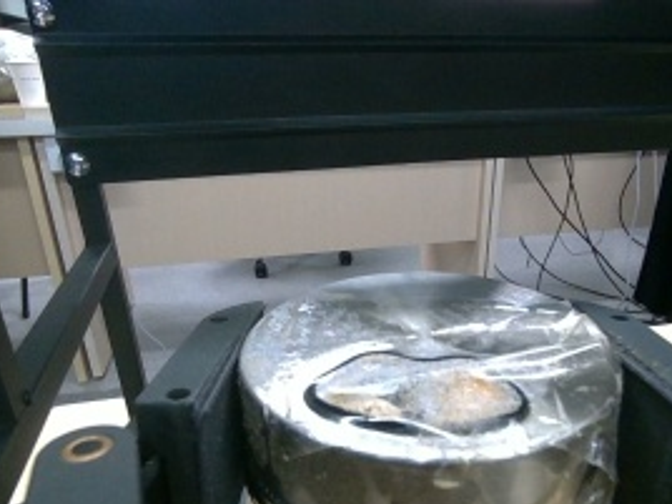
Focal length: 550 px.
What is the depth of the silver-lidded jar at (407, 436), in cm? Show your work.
Physical size ≈ 5.1 cm
Edge pixels: (246, 436), (613, 436)
Apparent size = 613 - 246 = 367 px
Distance = focal length × physical size / apparent size = 550 × 5.1 / 367 = 7.6 cm
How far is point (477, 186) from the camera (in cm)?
156.5
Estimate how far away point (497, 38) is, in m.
0.223
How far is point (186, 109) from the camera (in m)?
0.203
